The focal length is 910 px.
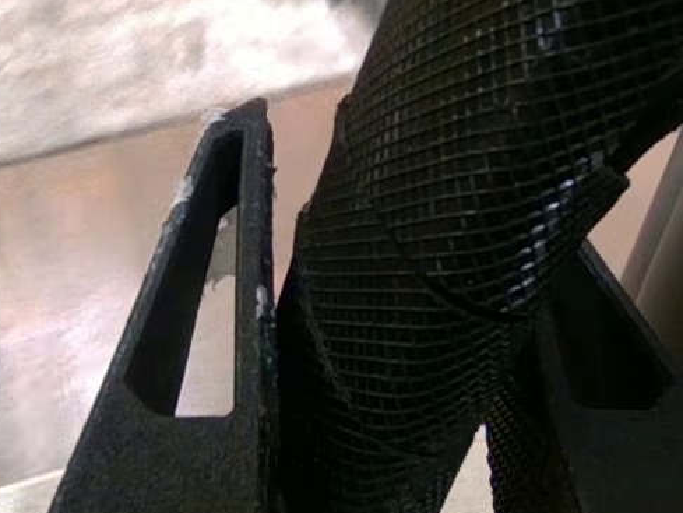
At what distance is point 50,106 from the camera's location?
1.810 meters

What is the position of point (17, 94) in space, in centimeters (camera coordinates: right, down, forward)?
(-68.4, -34.2, 183.2)

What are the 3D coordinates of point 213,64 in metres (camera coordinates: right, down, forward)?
(-0.282, -0.417, 1.916)

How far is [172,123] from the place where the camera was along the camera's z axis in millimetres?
1793

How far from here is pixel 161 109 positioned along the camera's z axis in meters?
1.817

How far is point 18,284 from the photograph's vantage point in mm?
1524

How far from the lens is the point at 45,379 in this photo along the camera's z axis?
4.626ft

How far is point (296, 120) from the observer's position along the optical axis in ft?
5.844

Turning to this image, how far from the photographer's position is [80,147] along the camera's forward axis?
68.58 inches

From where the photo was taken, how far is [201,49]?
195.1 centimetres

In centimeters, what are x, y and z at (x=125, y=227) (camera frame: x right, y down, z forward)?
(-39.6, -5.5, 161.5)

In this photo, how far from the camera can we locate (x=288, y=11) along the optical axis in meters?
2.049
